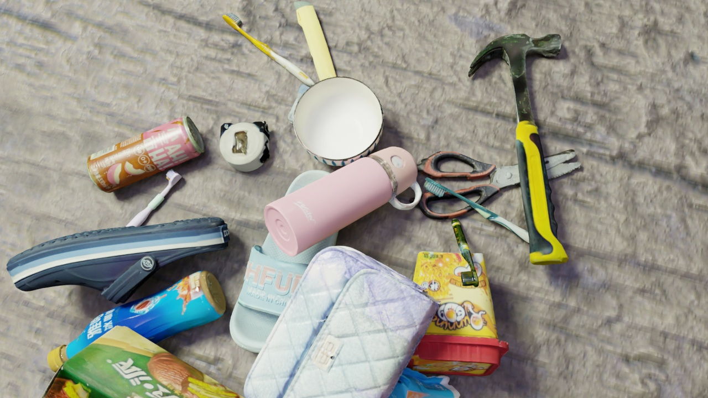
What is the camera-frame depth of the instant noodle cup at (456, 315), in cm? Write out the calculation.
Edges: (458, 253), (458, 374)
Physical span parallel to the image plane ~ 14.1 cm
Span in pixels = 374 - 253 = 121 px
Focal length ~ 510 px
Distance = focal length * physical span / span in pixels = 510 * 14.1 / 121 = 59.4 cm
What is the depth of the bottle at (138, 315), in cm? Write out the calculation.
Edges: (46, 361), (223, 290)
Physical span parallel to the image plane ~ 23.6 cm
Span in pixels = sqrt((223 - 46)**2 + (361 - 290)**2) = 191 px
Distance = focal length * physical span / span in pixels = 510 * 23.6 / 191 = 63.0 cm
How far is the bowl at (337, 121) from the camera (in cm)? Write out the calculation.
Edges: (292, 121), (383, 121)
Physical span parallel to the image plane ~ 12.1 cm
Span in pixels = 383 - 292 = 91 px
Distance = focal length * physical span / span in pixels = 510 * 12.1 / 91 = 67.8 cm
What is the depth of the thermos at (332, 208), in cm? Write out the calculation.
Edges: (268, 230), (417, 171)
Physical span parallel to the image plane ~ 19.4 cm
Span in pixels = sqrt((417 - 268)**2 + (230 - 171)**2) = 160 px
Distance = focal length * physical span / span in pixels = 510 * 19.4 / 160 = 61.8 cm
